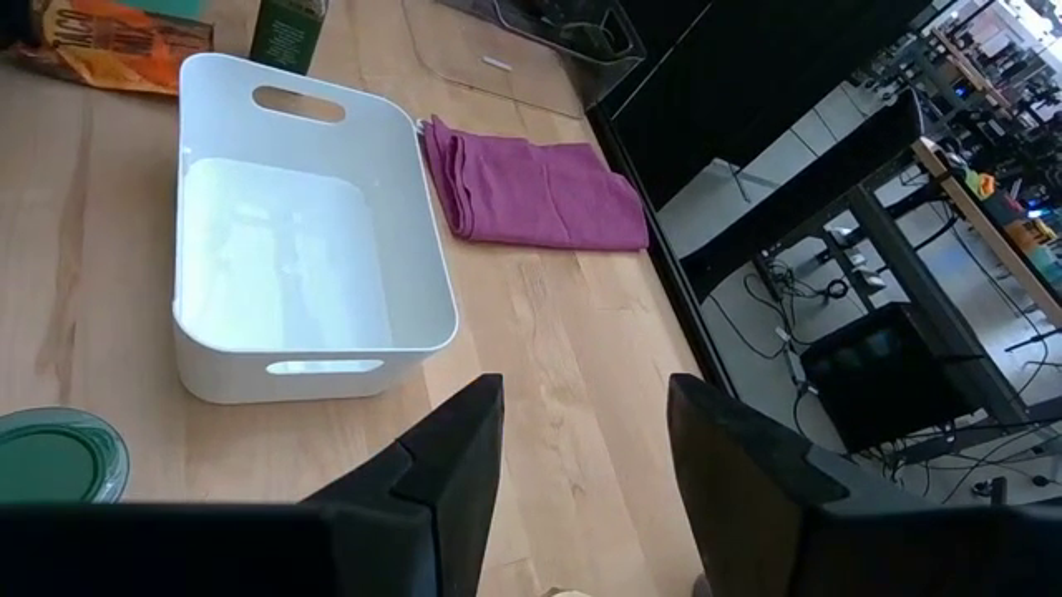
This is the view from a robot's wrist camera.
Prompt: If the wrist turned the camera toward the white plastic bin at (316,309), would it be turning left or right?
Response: left

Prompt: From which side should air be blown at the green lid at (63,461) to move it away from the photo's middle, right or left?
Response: right

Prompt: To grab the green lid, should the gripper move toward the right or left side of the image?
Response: left

